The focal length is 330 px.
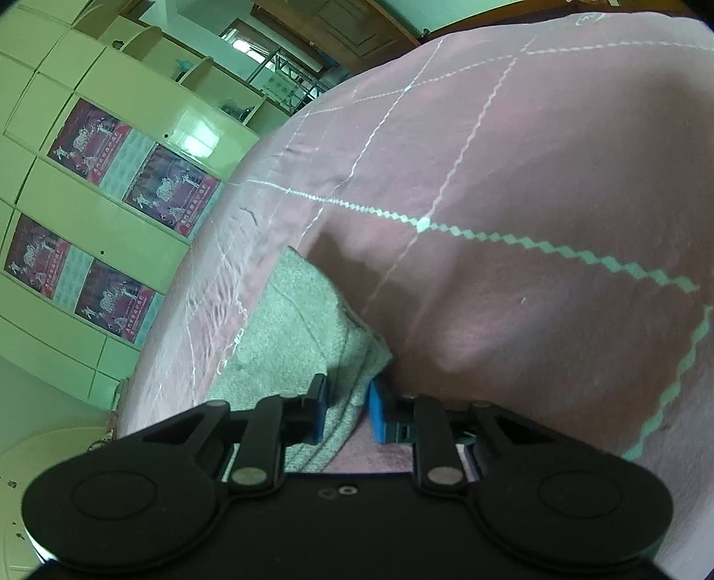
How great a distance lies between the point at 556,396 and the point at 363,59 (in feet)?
8.96

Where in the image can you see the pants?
(290, 321)

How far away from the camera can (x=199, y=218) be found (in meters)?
1.71

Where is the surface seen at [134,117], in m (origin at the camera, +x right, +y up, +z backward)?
(-1.204, 1.029, -1.324)

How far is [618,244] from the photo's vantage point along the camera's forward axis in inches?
3.82

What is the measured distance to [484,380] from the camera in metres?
0.12

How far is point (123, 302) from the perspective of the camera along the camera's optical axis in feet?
5.34

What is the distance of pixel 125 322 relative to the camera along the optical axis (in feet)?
5.45

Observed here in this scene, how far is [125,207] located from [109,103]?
0.64m

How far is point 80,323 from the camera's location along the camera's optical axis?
1508mm

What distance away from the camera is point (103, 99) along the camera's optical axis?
3.859 ft

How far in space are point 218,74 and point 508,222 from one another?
2.38 meters

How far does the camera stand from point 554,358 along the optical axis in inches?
4.17

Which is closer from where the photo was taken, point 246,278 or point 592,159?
point 592,159

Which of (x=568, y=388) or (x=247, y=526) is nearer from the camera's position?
(x=247, y=526)

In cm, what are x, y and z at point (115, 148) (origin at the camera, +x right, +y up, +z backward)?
(-130.5, 85.4, -133.2)

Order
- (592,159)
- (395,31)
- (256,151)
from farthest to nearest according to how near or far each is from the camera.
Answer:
(395,31)
(256,151)
(592,159)

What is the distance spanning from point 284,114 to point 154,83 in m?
0.97

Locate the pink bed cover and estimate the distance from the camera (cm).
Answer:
(513, 224), 14.4 cm
